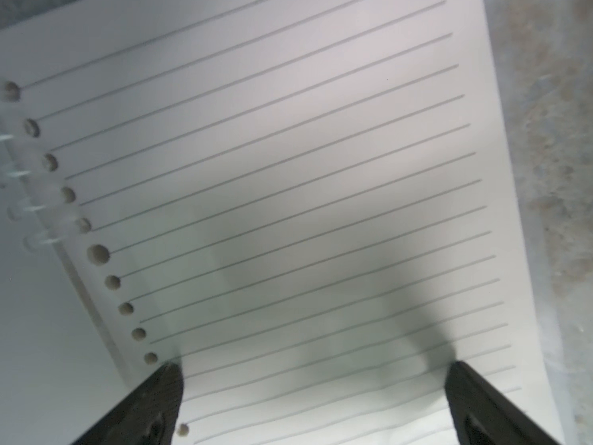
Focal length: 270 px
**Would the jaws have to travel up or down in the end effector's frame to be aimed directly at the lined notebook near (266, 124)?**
up

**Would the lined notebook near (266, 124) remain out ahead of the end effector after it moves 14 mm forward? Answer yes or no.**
yes

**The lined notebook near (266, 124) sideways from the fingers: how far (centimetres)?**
1.6 left

